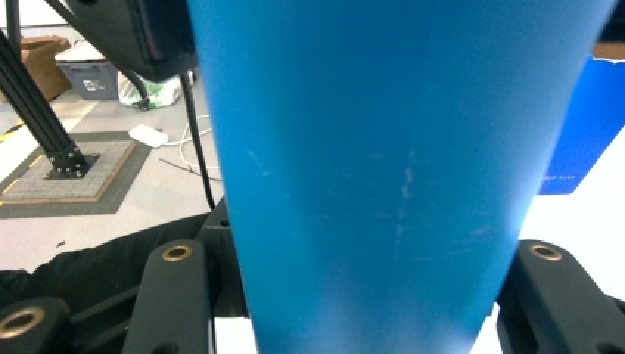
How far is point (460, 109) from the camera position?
38 mm

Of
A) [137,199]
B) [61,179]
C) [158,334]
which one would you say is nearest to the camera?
[158,334]

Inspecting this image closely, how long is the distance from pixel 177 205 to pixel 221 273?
4.393 ft

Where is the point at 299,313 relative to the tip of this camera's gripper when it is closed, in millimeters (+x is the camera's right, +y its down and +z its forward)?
(-11, 20, -50)

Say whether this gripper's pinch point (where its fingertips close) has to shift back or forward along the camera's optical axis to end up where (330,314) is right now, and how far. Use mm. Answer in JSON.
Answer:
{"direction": "back", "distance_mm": 51}

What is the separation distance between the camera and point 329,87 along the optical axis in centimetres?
3.7

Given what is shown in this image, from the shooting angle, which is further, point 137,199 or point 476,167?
point 137,199

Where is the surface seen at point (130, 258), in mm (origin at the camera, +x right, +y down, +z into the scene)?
(-228, 104, 400)

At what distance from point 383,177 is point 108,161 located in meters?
1.798

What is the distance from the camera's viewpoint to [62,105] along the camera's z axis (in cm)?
204.9

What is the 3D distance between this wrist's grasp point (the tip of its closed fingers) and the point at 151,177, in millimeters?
1534

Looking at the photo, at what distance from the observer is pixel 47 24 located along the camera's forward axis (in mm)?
2896

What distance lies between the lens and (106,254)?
0.405 meters

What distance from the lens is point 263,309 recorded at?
0.066 m

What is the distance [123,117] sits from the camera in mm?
1906

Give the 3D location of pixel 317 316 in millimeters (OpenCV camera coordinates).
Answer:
(1, 27, 62)

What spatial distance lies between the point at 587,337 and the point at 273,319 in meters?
0.055

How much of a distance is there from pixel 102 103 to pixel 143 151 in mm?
752

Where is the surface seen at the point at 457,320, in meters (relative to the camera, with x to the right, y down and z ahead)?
(0.030, 0.030, 0.065)

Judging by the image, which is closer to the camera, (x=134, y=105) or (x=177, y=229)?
(x=177, y=229)

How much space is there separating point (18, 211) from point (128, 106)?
36.06 inches

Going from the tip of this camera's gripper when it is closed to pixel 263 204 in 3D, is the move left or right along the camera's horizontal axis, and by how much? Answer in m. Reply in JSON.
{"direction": "left", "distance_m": 0.016}

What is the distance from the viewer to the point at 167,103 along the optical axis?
2.009m

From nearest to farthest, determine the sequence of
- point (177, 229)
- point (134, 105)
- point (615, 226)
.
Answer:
point (615, 226)
point (177, 229)
point (134, 105)

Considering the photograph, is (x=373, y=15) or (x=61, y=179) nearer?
(x=373, y=15)

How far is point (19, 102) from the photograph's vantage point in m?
1.198

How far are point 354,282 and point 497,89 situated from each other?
3.7cm
